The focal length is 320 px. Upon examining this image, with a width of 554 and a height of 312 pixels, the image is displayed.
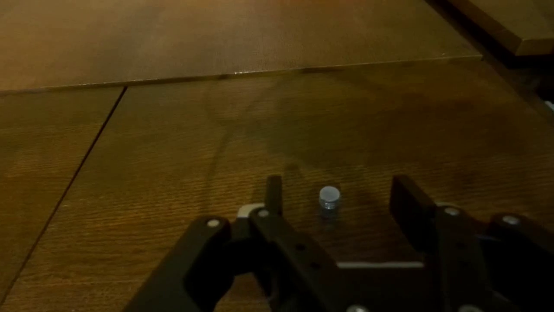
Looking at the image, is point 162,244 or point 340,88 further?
point 340,88

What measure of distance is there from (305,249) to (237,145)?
0.16 metres

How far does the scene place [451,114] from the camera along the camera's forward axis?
9.88 inches

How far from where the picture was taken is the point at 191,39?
381 mm

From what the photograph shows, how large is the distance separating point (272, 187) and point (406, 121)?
0.15 metres

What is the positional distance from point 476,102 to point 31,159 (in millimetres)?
355

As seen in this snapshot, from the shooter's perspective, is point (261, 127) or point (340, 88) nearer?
point (261, 127)

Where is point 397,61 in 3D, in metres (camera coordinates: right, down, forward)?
(0.117, -0.095, 0.314)

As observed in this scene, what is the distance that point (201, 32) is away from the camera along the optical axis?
15.40 inches

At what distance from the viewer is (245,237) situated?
116 mm

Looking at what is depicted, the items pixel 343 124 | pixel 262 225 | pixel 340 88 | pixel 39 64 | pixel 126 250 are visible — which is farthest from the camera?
pixel 39 64

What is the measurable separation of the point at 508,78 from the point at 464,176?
0.14m

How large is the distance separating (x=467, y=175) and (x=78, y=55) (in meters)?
0.41

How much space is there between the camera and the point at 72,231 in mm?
196

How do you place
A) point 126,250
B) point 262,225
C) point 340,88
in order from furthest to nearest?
point 340,88, point 126,250, point 262,225

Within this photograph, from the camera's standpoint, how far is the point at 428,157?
0.22 meters

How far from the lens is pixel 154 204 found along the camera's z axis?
206mm

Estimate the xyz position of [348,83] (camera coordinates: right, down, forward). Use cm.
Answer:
(6.4, -6.8, 29.1)

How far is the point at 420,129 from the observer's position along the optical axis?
24.0 centimetres

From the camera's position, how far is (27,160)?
0.803 ft

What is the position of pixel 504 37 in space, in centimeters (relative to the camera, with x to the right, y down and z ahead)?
(22.7, -12.1, 32.0)

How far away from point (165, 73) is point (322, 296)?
0.30m

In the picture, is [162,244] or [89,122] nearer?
[162,244]
